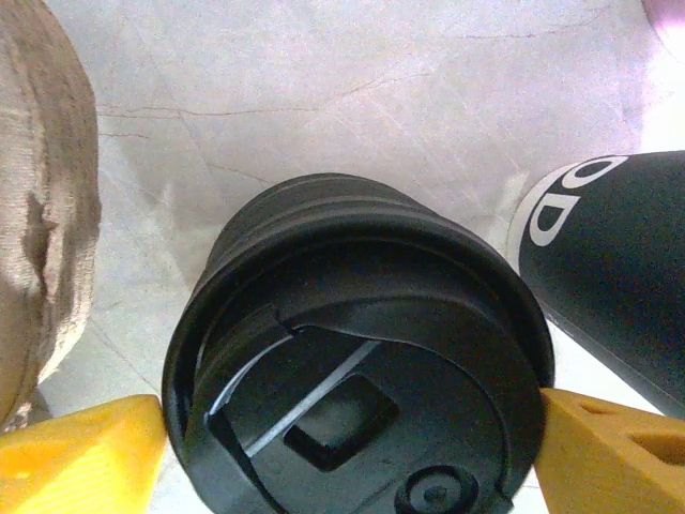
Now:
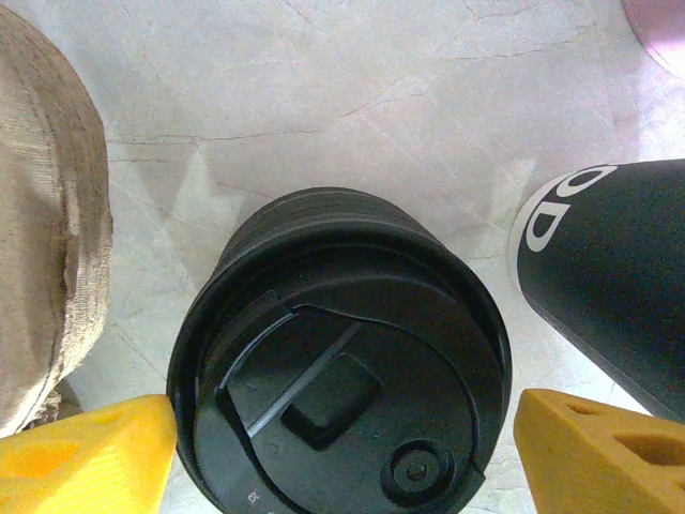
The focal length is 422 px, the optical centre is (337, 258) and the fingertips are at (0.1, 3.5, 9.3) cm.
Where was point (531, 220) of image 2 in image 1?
[535, 212]
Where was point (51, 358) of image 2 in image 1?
[25, 366]
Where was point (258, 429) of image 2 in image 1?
[258, 450]
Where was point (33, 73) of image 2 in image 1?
[14, 22]
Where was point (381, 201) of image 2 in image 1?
[386, 188]
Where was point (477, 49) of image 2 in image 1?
[489, 28]
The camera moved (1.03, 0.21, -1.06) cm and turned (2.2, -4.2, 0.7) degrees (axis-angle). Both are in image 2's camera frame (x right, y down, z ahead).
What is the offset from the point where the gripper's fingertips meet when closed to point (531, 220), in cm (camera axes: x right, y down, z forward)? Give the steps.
In image 1: (535, 212)
Lens distortion: small
With the camera's turn undone = (535, 212) rotated by (-2.2, 4.2, -0.7) degrees = (573, 224)
Shift in x = 573 - 531 = 42 px
Pixels from centre = 573 - 337 = 236 px
Depth = (focal length * move right - pixels from centre * move ahead) / shift = (422 * 1.03 - 236 * (-1.06)) / 42 = (434.66 - (-250.16)) / 42 = 684.82 / 42 = 16.3 cm
Right of the camera = (x - centre x) * depth / focal length = (531 - 337) * 16.3 / 422 = 7.5 cm
Down from the camera = (y - centre y) * depth / focal length = (220 - 258) * 16.3 / 422 = -1.5 cm
From the fingertips = (right, down, depth) - fingertips = (7.5, -1.5, 16.3) - (0.1, 3.5, 9.3) = (7.4, -5.0, 7.0) cm
Would the fingertips close on that exact spot? no
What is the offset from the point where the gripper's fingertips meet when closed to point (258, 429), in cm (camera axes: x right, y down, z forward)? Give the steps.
In image 1: (258, 450)
Lens distortion: small
With the camera's turn undone = (258, 450) rotated by (-2.2, 4.2, -0.7) degrees = (291, 468)
Shift in y = 468 - 429 = 39 px
Pixels from centre = 468 - 258 = 210 px
Depth = (focal length * move down - pixels from centre * move ahead) / shift = (422 * 0.21 - 210 * (-1.06)) / 39 = (88.62 - (-222.6)) / 39 = 311.22 / 39 = 8.0 cm
Right of the camera = (x - centre x) * depth / focal length = (258 - 337) * 8.0 / 422 = -1.5 cm
Down from the camera = (y - centre y) * depth / focal length = (429 - 258) * 8.0 / 422 = 3.2 cm
From the fingertips = (right, down, depth) - fingertips = (-1.5, 3.2, 8.0) - (0.1, 3.5, 9.3) = (-1.6, -0.3, -1.3) cm
Would the fingertips close on that exact spot? yes
